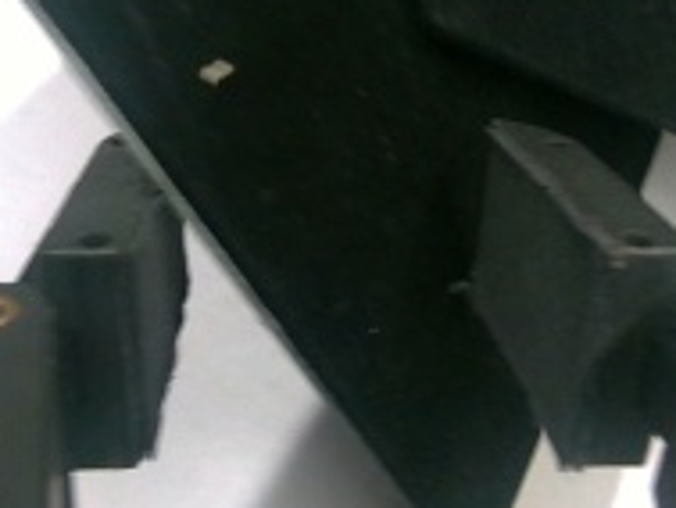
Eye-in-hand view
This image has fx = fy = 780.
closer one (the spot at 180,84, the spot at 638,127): spot at 180,84
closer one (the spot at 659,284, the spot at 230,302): spot at 659,284
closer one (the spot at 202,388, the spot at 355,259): spot at 355,259
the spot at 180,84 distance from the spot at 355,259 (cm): 2.9
